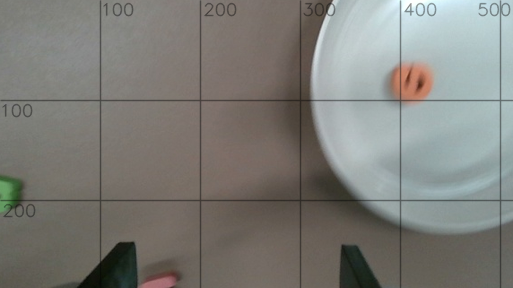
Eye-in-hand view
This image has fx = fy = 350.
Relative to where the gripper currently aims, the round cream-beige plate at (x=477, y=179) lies 16.4 cm to the right and 1.3 cm up.
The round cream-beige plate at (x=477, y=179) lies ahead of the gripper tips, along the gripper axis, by 8.2 cm.
